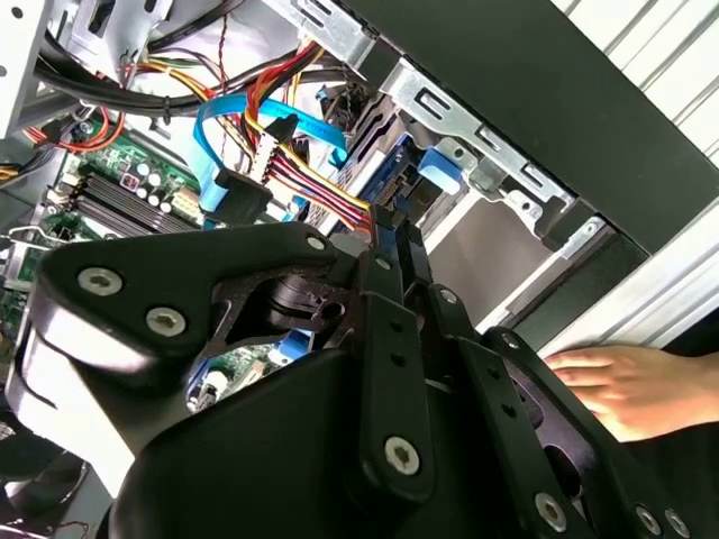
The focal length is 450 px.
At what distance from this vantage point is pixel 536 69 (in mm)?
136

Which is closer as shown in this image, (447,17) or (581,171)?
(447,17)

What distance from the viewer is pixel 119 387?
6.9cm

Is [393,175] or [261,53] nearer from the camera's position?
[393,175]

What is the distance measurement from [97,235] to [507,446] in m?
0.35

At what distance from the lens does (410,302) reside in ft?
0.43

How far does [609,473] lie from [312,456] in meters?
0.06

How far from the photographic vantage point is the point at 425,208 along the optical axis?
7.10 inches

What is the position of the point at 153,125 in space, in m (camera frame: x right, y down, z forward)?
(-0.140, -0.097, 0.302)

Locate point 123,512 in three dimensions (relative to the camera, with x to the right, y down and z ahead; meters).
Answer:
(-0.028, 0.029, 0.052)

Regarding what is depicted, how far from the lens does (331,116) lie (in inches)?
10.91

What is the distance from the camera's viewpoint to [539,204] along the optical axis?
17.4 cm

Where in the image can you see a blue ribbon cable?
(228, 104)

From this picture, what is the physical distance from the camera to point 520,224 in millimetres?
237

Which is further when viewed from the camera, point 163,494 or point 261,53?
point 261,53

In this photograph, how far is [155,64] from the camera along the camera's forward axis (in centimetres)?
23.9

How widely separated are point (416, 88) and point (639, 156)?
8.0 cm

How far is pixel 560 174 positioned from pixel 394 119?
0.248ft
